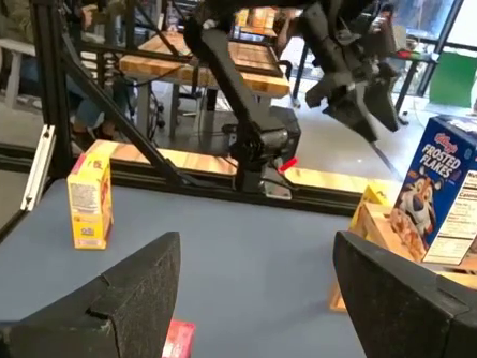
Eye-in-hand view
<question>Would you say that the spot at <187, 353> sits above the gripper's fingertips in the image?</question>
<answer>No.</answer>
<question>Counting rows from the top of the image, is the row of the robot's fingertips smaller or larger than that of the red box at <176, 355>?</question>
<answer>Smaller.</answer>
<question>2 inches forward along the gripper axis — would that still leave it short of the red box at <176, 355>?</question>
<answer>Yes.</answer>
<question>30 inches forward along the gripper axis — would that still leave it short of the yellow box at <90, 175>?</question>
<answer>No.</answer>
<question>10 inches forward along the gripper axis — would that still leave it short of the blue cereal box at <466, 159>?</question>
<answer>No.</answer>
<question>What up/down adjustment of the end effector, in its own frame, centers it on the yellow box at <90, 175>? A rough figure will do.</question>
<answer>9 centimetres down.</answer>
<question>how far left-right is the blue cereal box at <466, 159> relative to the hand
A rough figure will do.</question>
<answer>18 centimetres right.</answer>
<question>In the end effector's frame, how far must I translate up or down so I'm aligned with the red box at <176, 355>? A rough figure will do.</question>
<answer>16 centimetres down.</answer>
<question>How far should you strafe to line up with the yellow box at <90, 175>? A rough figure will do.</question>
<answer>20 centimetres left.</answer>
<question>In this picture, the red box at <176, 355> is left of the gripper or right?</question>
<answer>Left.</answer>
